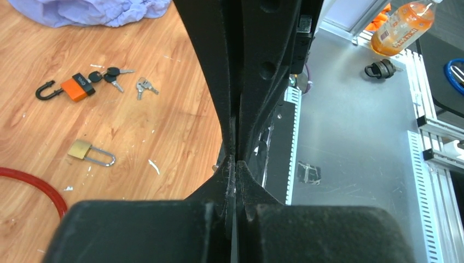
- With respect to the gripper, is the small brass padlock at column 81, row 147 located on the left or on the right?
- Left
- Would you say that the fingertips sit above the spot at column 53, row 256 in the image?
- Yes
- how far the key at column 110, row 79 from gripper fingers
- 43.6 centimeters
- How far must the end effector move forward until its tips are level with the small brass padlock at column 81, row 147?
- 15.5 centimeters
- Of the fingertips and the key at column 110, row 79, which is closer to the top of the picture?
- The key at column 110, row 79
